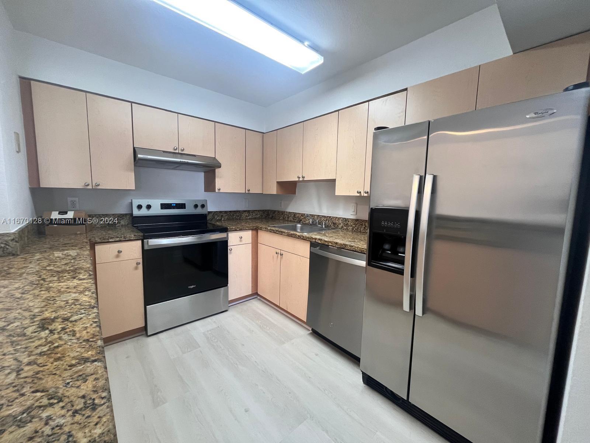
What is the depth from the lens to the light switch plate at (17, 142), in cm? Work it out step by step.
Opposite edges: (16, 131), (18, 152)
Real size across the view ≈ 14.2 cm
Size in pixels = √((18 − 16)² + (152 − 131)²) = 21 px
Focal length ≈ 240 px
Depth = focal length × real size / size in pixels = 240 × 14.2 / 21 = 162.3 cm
